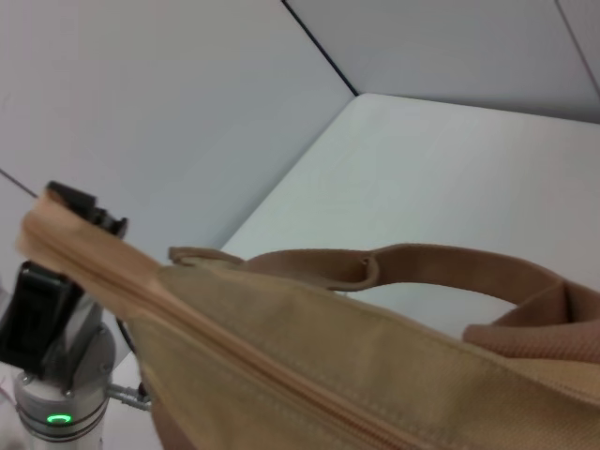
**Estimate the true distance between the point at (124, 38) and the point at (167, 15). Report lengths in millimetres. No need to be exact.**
Approx. 61 mm.

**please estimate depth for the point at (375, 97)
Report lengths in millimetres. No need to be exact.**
Approx. 793 mm.

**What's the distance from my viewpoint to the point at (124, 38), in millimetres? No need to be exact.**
Approx. 694 mm.

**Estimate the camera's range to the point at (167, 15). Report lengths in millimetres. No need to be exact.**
Approx. 707 mm.

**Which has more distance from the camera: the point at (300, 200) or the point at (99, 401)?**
The point at (300, 200).

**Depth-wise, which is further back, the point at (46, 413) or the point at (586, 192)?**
The point at (586, 192).

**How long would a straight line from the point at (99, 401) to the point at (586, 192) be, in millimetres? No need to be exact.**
Approx. 391 mm.

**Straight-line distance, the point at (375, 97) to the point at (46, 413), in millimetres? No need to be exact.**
Approx. 609 mm.

